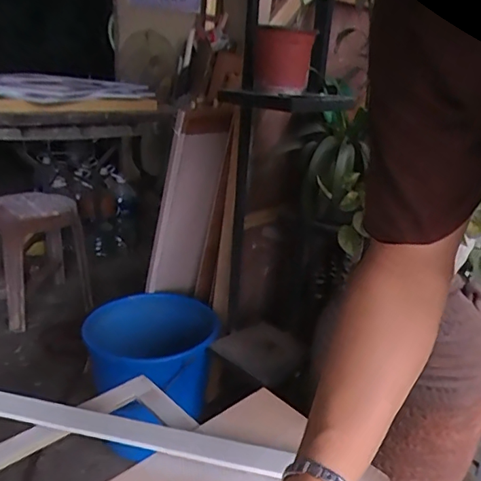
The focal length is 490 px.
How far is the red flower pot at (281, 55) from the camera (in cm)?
99.1
